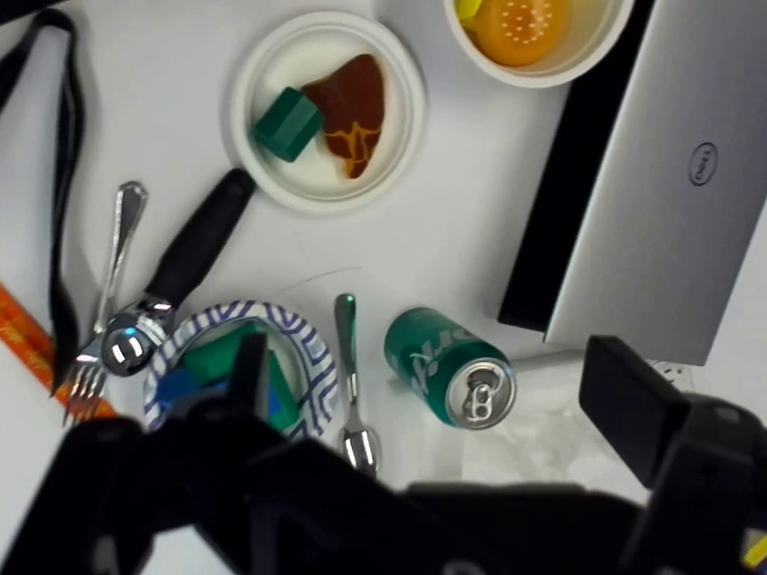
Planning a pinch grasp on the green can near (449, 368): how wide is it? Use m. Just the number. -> 0.061
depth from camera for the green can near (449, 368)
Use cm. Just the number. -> 40.2
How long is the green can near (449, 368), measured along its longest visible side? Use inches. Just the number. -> 4.7
